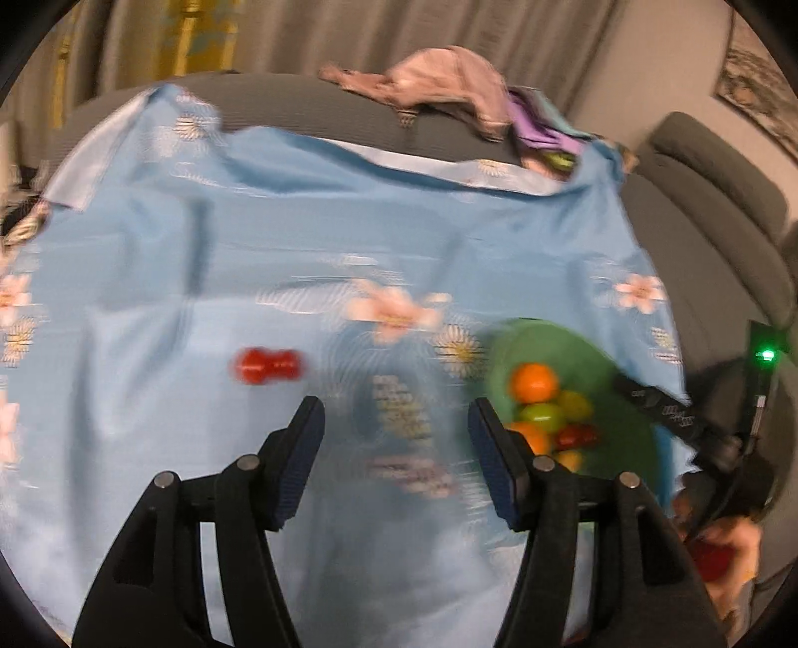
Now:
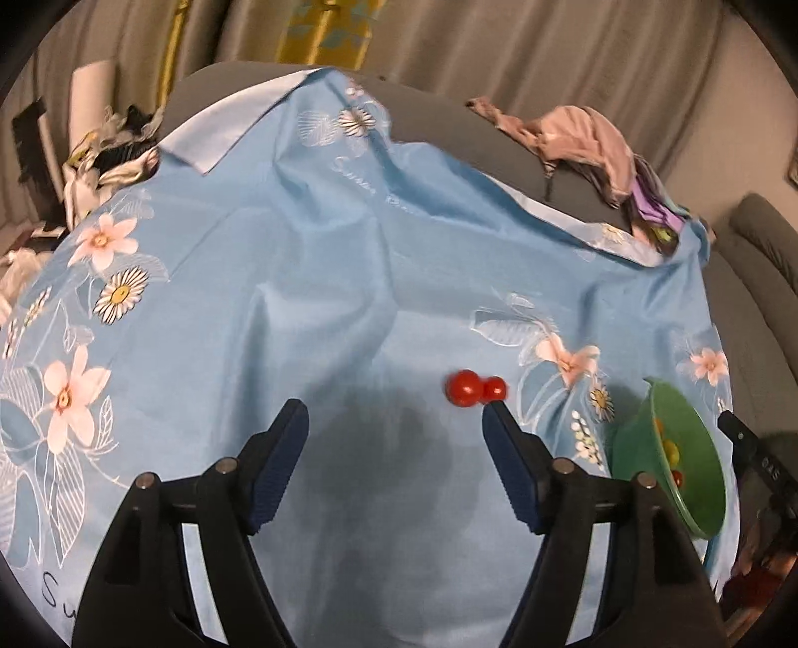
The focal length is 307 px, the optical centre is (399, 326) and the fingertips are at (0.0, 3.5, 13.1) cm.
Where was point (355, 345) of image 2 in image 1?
[152, 343]
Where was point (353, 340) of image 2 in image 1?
[151, 339]
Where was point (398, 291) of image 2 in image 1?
[207, 282]
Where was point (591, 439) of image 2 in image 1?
[407, 407]
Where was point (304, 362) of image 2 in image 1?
[114, 369]
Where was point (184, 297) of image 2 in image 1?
[57, 332]
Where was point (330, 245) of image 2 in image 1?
[158, 253]
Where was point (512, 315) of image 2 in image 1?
[333, 278]
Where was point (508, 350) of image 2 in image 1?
[313, 317]
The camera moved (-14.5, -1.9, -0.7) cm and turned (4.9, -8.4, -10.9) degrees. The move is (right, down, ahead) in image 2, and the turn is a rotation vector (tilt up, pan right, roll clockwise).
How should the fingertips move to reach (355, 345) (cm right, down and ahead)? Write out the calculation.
In image 1: (152, 343)
Lens distortion: too large to triangulate
Estimated depth ≈ 23.2 cm
Right of the camera = (x - centre x) · depth / focal length = (355 - 399) · 23.2 / 307 = -3.3 cm
Down from the camera = (y - centre y) · depth / focal length = (345 - 326) · 23.2 / 307 = 1.4 cm
Offset = (right, down, depth) - fingertips = (-3.3, 1.4, 23.2) - (0.0, 3.5, 13.1) = (-3.3, -2.1, 10.1) cm
Is that point where the fingertips would close? no
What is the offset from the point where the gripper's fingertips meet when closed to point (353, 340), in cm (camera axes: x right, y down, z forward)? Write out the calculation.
In image 1: (151, 339)
Lens distortion: too large to triangulate
Estimated depth ≈ 23.2 cm
Right of the camera = (x - centre x) · depth / focal length = (353 - 399) · 23.2 / 307 = -3.5 cm
Down from the camera = (y - centre y) · depth / focal length = (340 - 326) · 23.2 / 307 = 1.1 cm
Offset = (right, down, depth) - fingertips = (-3.5, 1.1, 23.2) - (0.0, 3.5, 13.1) = (-3.5, -2.4, 10.1) cm
Is that point where the fingertips would close? no
